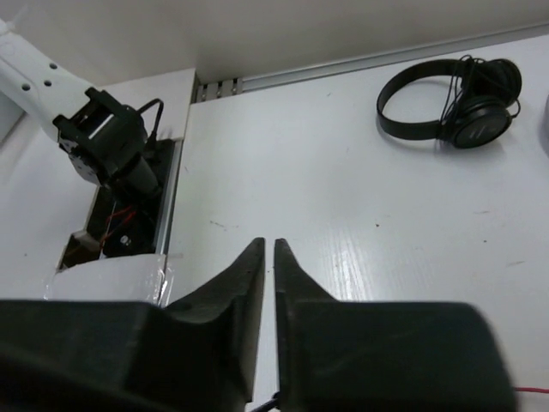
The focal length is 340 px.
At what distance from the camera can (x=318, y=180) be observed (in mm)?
439

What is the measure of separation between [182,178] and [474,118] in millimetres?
382

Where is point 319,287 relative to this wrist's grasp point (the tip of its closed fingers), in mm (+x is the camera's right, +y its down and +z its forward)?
(16, 3, -60)

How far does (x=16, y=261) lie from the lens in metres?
0.45

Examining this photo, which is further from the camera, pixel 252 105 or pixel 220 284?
pixel 252 105

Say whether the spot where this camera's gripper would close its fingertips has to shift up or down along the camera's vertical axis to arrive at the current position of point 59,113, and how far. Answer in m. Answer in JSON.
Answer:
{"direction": "up", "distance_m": 0.110}

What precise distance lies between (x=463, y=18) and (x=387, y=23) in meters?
0.13

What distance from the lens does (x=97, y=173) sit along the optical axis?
0.38 m

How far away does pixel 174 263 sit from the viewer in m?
0.41

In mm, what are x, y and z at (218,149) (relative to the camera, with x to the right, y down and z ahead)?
(-96, -81, 507)

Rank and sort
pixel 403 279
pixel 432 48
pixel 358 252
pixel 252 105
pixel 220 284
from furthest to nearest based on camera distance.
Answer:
pixel 432 48, pixel 252 105, pixel 358 252, pixel 403 279, pixel 220 284

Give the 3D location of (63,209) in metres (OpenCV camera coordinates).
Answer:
(-0.322, 0.008, 0.490)

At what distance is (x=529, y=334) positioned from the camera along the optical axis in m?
0.30

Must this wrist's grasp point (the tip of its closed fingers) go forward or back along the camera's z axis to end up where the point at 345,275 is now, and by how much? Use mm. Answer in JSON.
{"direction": "forward", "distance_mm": 208}

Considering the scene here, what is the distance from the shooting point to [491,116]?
1.232 ft

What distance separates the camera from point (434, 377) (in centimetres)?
2.9

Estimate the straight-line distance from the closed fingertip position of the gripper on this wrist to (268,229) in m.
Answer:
0.26

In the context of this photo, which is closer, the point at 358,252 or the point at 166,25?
the point at 358,252

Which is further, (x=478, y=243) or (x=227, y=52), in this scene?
(x=227, y=52)

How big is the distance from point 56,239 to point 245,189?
10.66 inches

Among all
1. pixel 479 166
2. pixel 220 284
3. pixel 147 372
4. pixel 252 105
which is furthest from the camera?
pixel 252 105

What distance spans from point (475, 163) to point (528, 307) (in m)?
0.18

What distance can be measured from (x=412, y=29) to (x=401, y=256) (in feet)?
1.47

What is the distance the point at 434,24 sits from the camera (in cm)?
59.0

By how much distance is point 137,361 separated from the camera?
3.1cm

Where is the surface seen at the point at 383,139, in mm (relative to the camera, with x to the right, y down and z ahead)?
(138, -88, 460)

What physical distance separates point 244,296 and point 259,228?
0.33 m
